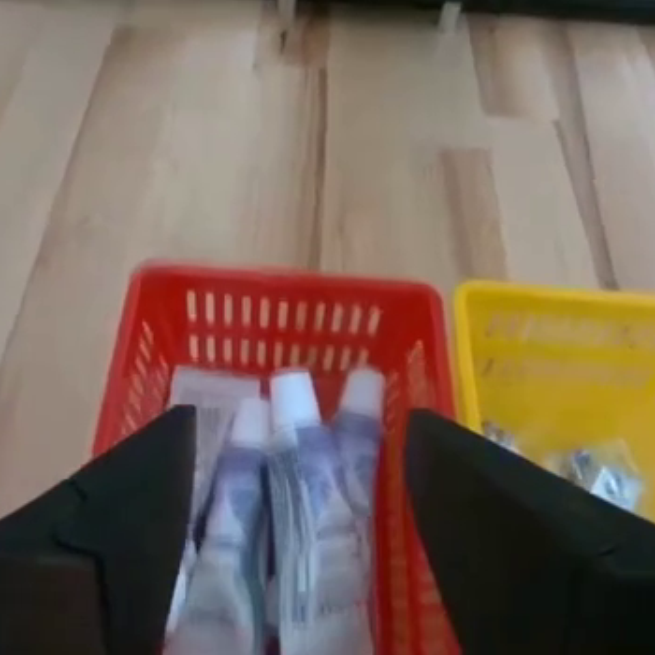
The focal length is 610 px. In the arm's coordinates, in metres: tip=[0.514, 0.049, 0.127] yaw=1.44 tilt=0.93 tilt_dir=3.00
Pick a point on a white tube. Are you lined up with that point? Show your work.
White tube: pixel (317, 538)
Spot straight below the gripper: (282, 555)
Offset right in the image: about 0.011 m
Offset up in the image: about 0.003 m
Image right, in the arm's axes = (cos(yaw), sin(yaw)) = (cos(1.44), sin(1.44)) = (0.130, 0.991)
Image up, in the arm's axes = (-sin(yaw), cos(yaw)) = (-0.991, 0.130)
Move = offset right * image right + offset up * image up = 0.011 * (0.130, 0.991) + 0.003 * (-0.991, 0.130) = (-0.002, 0.011) m
New position = tip + move = (0.514, 0.049) + (-0.002, 0.011) = (0.512, 0.060) m
Distance to move = sqrt((-0.002)^2 + 0.011^2) = 0.011 m
Lined up (within 0.02 m)? 0.011 < 0.02, so yes
